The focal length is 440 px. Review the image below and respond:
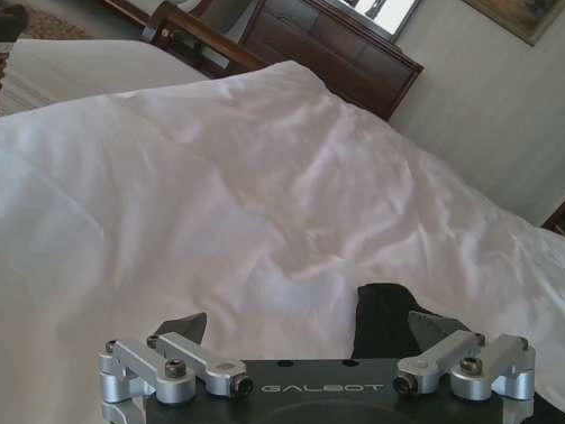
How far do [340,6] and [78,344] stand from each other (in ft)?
11.166

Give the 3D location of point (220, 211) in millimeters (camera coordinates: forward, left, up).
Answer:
(426, 59, 0)

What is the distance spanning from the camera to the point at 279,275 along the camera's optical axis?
398 millimetres

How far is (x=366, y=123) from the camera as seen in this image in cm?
132.6

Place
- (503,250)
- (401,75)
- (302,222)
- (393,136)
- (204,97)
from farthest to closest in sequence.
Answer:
(401,75)
(393,136)
(503,250)
(204,97)
(302,222)

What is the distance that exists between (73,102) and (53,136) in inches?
3.65

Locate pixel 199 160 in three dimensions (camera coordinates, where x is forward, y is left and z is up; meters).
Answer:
(0.471, 0.088, 0.054)

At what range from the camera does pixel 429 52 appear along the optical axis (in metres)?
3.250

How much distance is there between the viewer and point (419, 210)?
0.843 m

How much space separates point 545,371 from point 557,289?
0.465 m

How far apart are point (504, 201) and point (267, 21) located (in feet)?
7.456

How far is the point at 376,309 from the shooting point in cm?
41.3

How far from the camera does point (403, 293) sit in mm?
456

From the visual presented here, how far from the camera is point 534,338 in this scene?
0.615 m

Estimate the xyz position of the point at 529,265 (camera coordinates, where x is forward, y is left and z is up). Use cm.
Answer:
(102.2, -57.6, -12.4)

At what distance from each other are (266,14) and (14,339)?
119.31 inches

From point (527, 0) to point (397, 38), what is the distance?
884 millimetres

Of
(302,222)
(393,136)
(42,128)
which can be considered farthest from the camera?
(393,136)

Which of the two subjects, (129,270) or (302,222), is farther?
(302,222)

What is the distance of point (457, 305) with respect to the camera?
579 millimetres

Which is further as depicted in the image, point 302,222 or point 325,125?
point 325,125

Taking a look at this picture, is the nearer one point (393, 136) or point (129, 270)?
point (129, 270)

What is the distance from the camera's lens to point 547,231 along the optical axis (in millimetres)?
1572
